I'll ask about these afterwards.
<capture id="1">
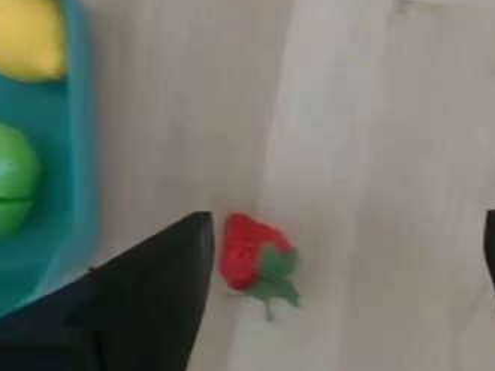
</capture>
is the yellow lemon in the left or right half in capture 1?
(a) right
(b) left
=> (b) left
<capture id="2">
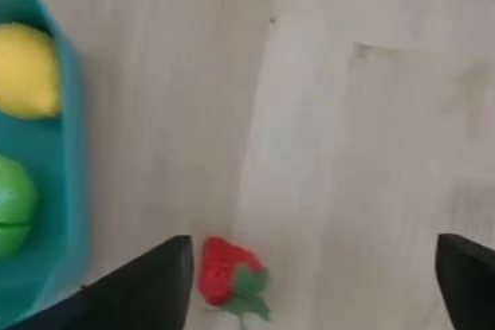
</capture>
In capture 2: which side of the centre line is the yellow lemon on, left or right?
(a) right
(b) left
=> (b) left
